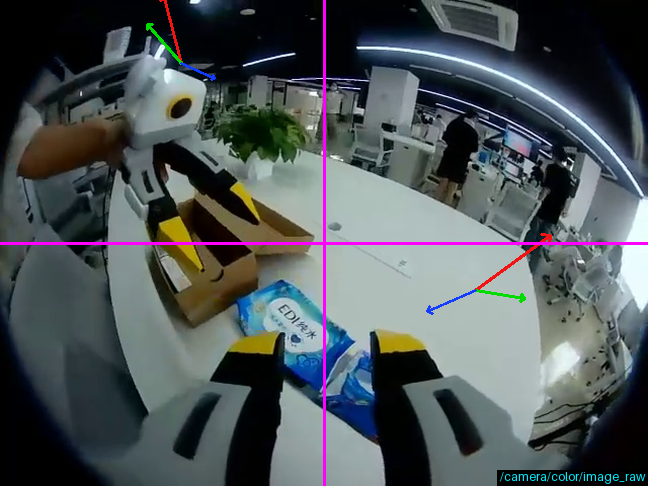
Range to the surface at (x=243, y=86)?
It's about 5132 millimeters away.

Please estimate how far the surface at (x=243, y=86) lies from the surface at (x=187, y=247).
Just about 7405 millimeters.

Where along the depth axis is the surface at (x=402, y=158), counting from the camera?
2770 millimeters.

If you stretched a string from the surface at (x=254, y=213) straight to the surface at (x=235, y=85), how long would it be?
They're about 7323 millimeters apart.

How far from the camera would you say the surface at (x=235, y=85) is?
4987 millimeters, roughly.

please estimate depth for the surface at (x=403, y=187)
Its depth is about 975 millimeters.

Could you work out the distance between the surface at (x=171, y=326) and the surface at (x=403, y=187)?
Somewhere around 1037 millimeters.

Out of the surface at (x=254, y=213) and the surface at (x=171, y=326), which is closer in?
Closer: the surface at (x=254, y=213)

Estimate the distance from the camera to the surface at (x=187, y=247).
The depth is 137 millimeters.

